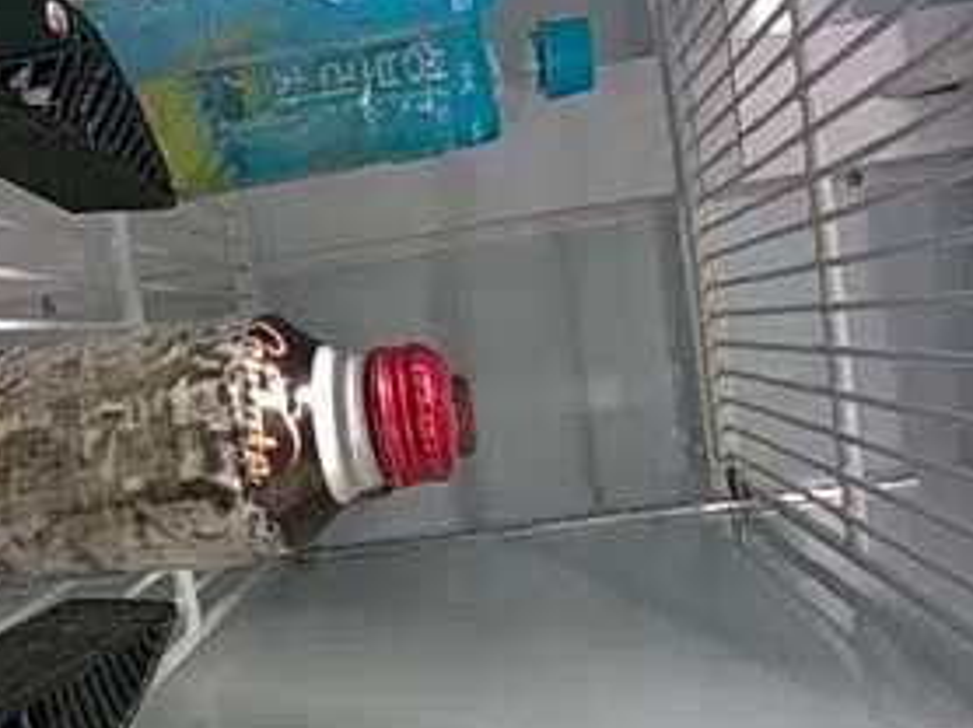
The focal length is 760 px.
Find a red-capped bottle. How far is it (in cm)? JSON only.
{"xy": [110, 446], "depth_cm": 18.0}
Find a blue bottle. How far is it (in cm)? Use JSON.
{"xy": [334, 96], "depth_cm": 31.2}
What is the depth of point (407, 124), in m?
0.32
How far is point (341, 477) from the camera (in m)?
0.19
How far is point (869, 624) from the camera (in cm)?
27.7
